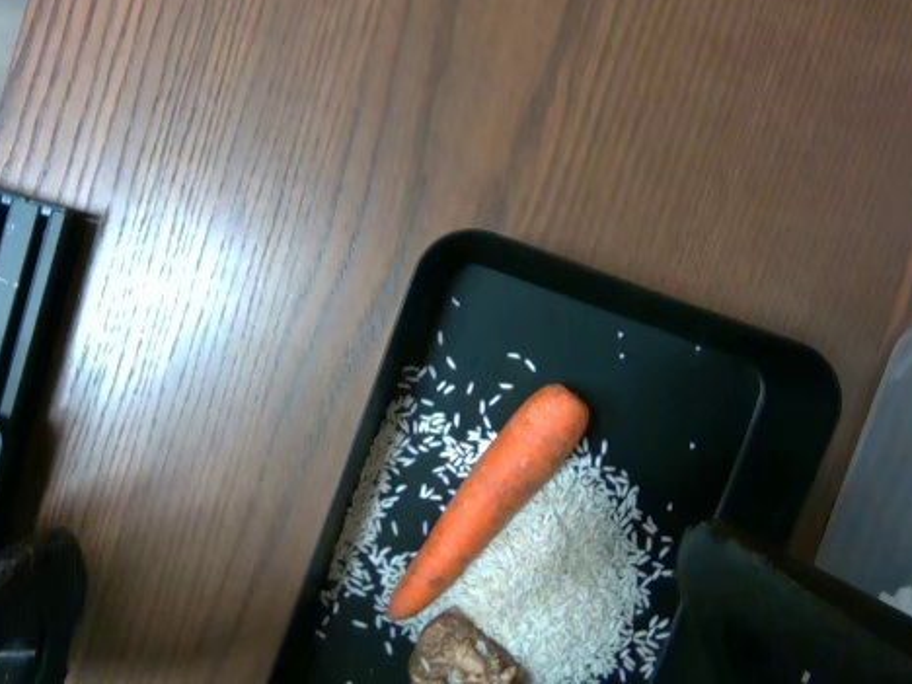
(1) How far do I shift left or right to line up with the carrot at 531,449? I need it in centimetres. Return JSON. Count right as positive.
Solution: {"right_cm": 6.5}
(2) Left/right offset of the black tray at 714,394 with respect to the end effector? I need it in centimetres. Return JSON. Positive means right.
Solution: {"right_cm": 15.7}
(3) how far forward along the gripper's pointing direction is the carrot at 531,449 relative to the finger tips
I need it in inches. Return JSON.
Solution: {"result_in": 6.1}
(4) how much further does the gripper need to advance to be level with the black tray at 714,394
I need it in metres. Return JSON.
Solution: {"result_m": 0.185}
